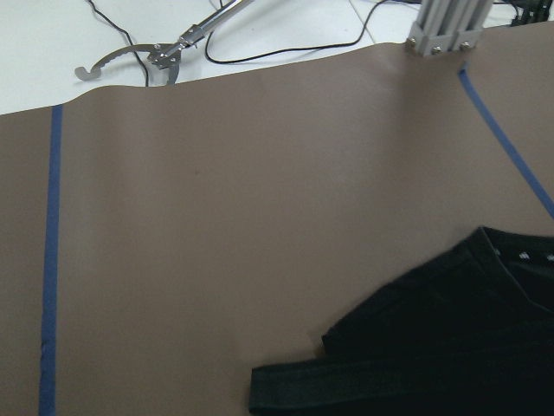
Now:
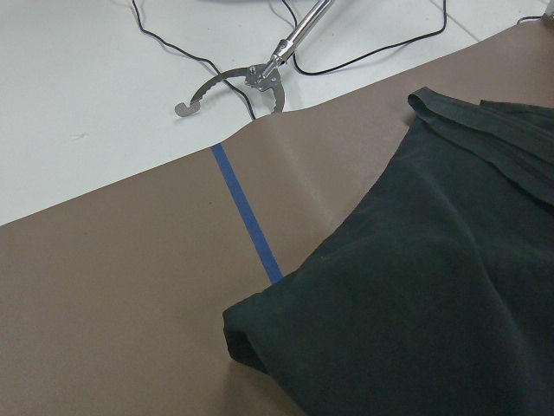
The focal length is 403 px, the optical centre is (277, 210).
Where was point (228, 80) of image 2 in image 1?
[137, 53]
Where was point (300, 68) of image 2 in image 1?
[209, 55]
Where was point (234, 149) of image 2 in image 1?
[72, 112]
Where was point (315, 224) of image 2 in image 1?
[110, 191]
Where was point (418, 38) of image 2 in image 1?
[330, 46]
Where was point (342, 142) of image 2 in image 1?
[171, 123]
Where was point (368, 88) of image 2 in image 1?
[218, 79]
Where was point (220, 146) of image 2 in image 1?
[61, 107]
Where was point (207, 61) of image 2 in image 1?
[125, 33]
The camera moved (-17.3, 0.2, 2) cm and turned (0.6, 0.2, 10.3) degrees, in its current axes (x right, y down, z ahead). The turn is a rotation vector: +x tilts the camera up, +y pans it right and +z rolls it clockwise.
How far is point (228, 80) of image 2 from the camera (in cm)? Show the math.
Same point in image 1: (137, 53)
Lens distortion: small
Without the rotation = (137, 53) rotated by (-0.6, -0.2, -10.3) degrees = (111, 85)
Parallax in x = 111 − 228 = -117 px
Pixels from centre = 111 − 277 = -166 px
Depth = (focal length × move right − pixels from centre × move ahead) / parallax = (403 × (-17.3) − (-166) × 2) / (-117) = (-6971.9 − (-332)) / (-117) = -6639.9 / (-117) = 56.8 cm
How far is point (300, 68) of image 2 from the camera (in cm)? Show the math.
Same point in image 1: (209, 55)
Lens distortion: small
Without the rotation = (209, 55) rotated by (-0.6, -0.2, -10.3) degrees = (182, 74)
Parallax in x = 182 − 300 = -118 px
Pixels from centre = 182 − 277 = -95 px
Depth = (focal length × move right − pixels from centre × move ahead) / parallax = (403 × (-17.3) − (-95) × 2) / (-118) = (-6971.9 − (-190)) / (-118) = -6781.9 / (-118) = 57.5 cm
